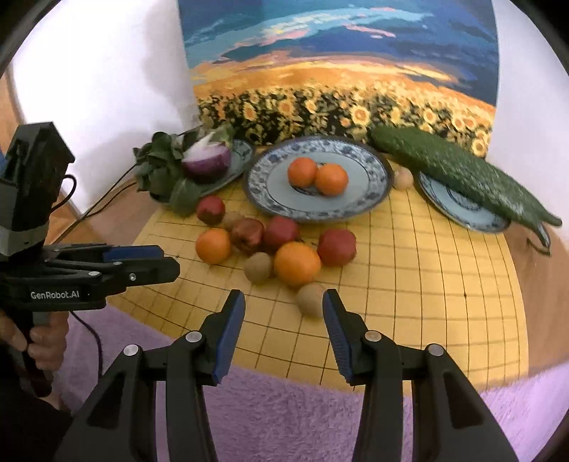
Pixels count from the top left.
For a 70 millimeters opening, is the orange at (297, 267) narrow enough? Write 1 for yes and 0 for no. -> 1
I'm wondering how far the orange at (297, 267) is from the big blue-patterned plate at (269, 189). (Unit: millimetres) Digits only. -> 124
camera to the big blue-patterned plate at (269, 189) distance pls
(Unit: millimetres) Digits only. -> 249
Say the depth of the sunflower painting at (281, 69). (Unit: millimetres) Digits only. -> 244
